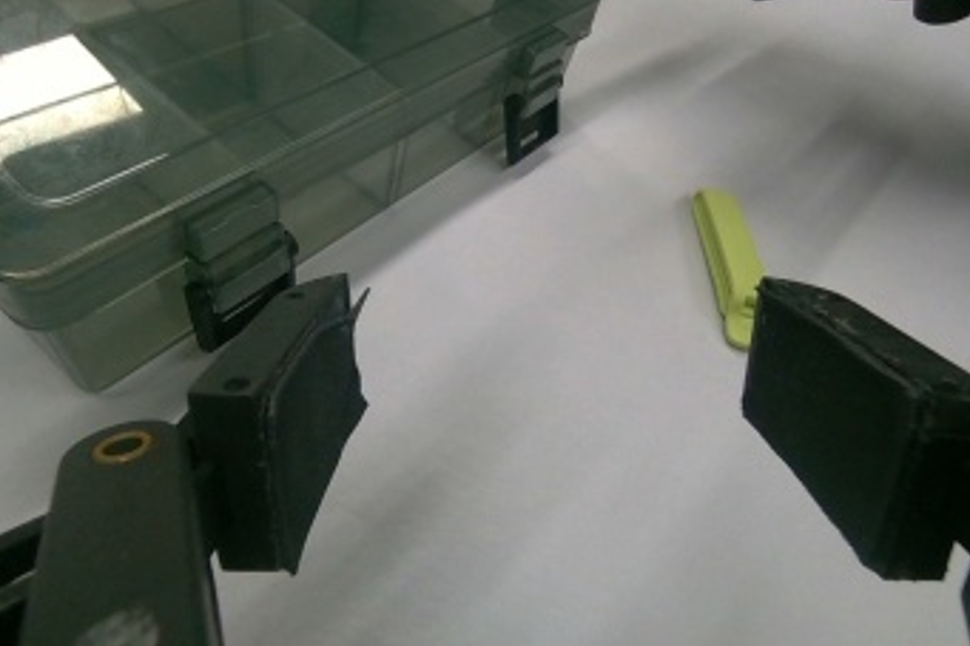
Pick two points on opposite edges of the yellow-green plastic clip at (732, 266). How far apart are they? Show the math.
True size: about 1.5 cm
Opposite edges: (711, 272), (758, 260)
Size in pixels = sqrt((758 - 711)^2 + (272 - 260)^2) = 49 px
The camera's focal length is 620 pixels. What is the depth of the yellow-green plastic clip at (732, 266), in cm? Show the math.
Distance = focal length * true size / size in pixels = 620 * 1.5 / 49 = 19.0 cm
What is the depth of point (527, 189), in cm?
21.6
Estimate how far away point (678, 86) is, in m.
0.28
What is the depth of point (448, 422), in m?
0.16
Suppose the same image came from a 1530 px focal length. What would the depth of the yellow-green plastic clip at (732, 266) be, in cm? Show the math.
Distance = focal length * true size / size in pixels = 1530 * 1.5 / 49 = 46.8 cm
